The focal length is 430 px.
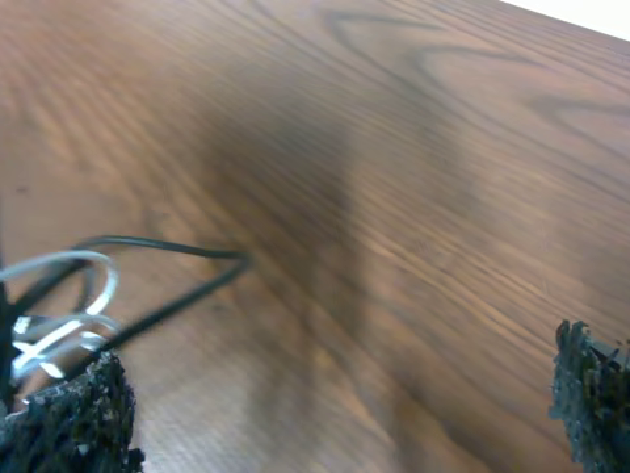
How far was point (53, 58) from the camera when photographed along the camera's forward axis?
39.2cm

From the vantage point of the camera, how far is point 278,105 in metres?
0.325

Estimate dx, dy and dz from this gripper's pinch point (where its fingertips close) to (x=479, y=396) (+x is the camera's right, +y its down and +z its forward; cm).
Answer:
(7.6, 4.2, 10.6)

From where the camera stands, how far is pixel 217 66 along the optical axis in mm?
360

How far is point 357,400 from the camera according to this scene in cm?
20.6

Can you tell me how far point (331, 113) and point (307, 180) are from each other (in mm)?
65

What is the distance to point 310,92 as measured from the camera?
0.330 metres

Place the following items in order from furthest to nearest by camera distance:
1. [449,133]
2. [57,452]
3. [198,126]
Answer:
1. [198,126]
2. [449,133]
3. [57,452]

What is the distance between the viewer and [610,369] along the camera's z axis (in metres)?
0.076

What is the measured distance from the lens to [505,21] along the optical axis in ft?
1.158

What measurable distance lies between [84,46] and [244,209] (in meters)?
0.262

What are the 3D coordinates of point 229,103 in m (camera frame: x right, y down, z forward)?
(-0.067, -0.104, 0.333)

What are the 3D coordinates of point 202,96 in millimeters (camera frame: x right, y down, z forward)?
(-89, -111, 340)

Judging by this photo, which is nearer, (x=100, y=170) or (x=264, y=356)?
(x=264, y=356)

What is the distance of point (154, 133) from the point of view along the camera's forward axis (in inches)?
12.73

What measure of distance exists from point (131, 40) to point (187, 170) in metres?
0.184

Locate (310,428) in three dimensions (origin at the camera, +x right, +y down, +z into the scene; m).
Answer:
(-0.002, 0.091, 0.202)

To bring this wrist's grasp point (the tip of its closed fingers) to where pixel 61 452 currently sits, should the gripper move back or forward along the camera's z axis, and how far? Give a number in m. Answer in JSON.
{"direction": "back", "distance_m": 0.019}

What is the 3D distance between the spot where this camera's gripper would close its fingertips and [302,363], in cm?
12.8

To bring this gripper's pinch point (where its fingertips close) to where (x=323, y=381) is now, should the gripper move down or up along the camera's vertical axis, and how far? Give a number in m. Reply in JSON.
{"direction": "down", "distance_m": 0.038}

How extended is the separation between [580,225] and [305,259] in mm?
162

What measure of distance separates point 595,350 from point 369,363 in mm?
142

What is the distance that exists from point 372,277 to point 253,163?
0.390 ft

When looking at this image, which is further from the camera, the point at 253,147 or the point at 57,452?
the point at 253,147

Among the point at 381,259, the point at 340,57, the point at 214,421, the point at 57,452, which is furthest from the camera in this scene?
the point at 340,57

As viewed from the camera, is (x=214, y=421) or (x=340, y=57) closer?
(x=214, y=421)

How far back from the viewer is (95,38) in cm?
40.2
